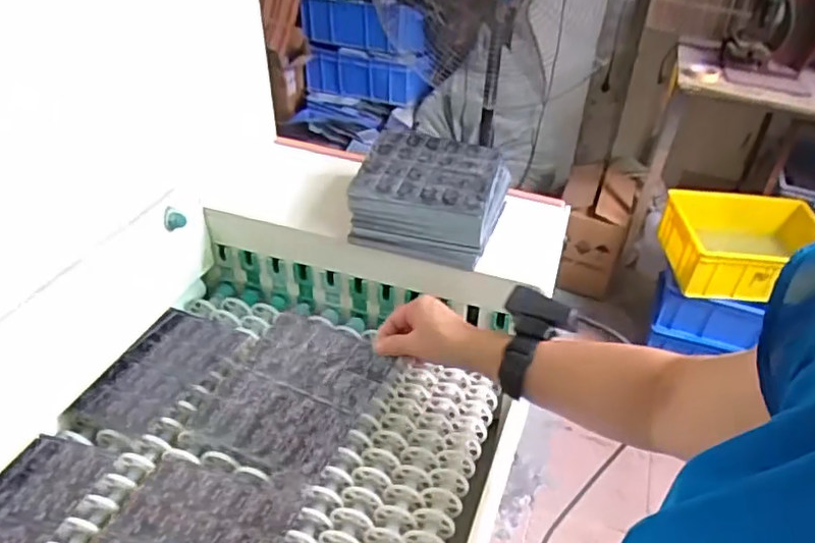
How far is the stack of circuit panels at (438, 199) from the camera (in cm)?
78.5
